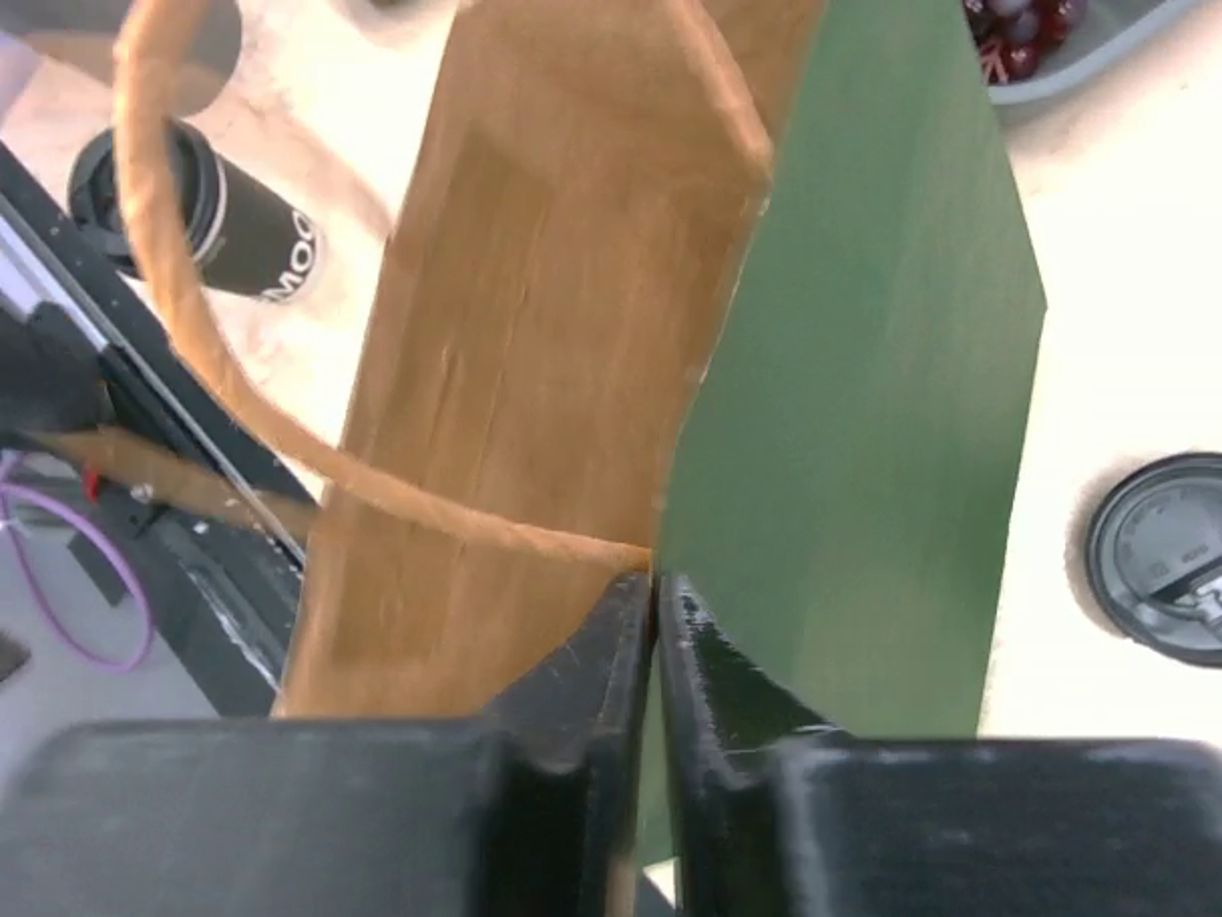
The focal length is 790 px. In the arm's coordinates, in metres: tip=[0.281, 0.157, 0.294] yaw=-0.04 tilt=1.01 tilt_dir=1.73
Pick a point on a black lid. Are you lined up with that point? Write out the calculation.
Black lid: at (1186, 543)
Spot straight below the gripper: (815, 581)
Error right in the picture ≈ 0.167 m
Error up in the picture ≈ 0.017 m
Picture right, in the arm's axes = (cos(yaw), sin(yaw)) = (cos(-0.04), sin(-0.04)) = (0.999, -0.040)
Picture up, in the arm's axes = (-sin(yaw), cos(yaw)) = (0.040, 0.999)
Move = error right · picture right + error up · picture up = 0.167 · (0.999, -0.040) + 0.017 · (0.040, 0.999) = (0.168, 0.010) m
New position = tip + move = (0.281, 0.157) + (0.168, 0.010) = (0.449, 0.167) m
Length of the move = √(0.168² + 0.010²) = 0.168 m
Lined up (within 0.02 m)? 0.168 ≥ 0.02, so no
